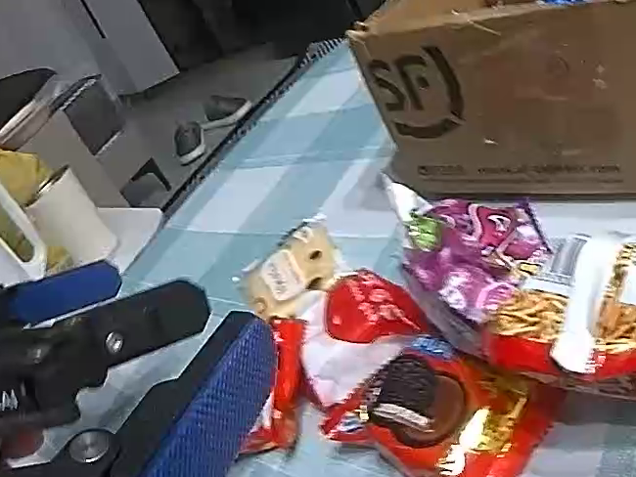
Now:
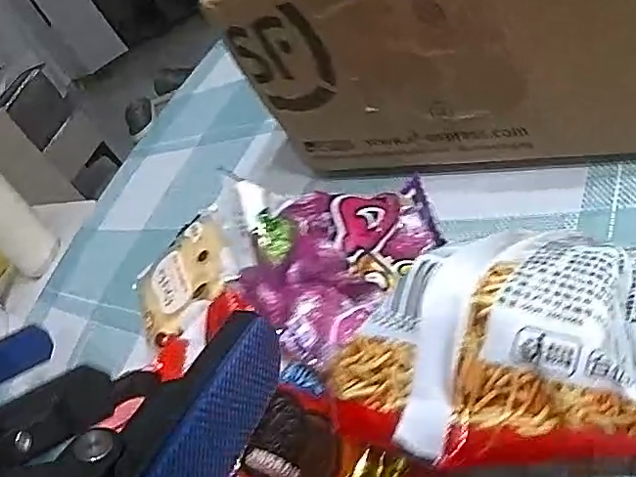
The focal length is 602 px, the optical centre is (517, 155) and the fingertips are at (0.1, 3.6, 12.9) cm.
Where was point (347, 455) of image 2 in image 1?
[472, 403]
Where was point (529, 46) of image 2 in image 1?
[631, 100]
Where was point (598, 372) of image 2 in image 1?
out of view
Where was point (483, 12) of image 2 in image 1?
[599, 70]
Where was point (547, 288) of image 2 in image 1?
out of view
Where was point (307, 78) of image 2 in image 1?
[437, 110]
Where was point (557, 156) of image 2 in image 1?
out of view
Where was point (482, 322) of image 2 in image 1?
[621, 277]
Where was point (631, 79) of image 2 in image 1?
out of view
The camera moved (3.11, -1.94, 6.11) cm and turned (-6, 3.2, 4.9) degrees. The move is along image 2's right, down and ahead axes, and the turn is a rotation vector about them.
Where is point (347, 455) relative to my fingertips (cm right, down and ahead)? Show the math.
In image 1: (472, 403)
Lens distortion: too large to triangulate
Depth ≈ 17.0 cm
Right of the camera ≈ -5.4 cm
Down from the camera ≈ 9.6 cm
From the fingertips = (right, down, depth) - fingertips = (-5.4, 9.6, 17.0) - (0.1, 3.6, 12.9) = (-5.5, 6.0, 4.1) cm
Would the fingertips close on that exact spot? no
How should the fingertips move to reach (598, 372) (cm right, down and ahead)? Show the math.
In image 1: out of view, so can't triangulate
Depth ≈ 11.5 cm
Right of the camera ≈ 1.6 cm
Down from the camera ≈ 4.4 cm
From the fingertips = (right, down, depth) - fingertips = (1.6, 4.4, 11.5) - (0.1, 3.6, 12.9) = (1.5, 0.8, -1.4) cm
Would the fingertips close on that exact spot? yes
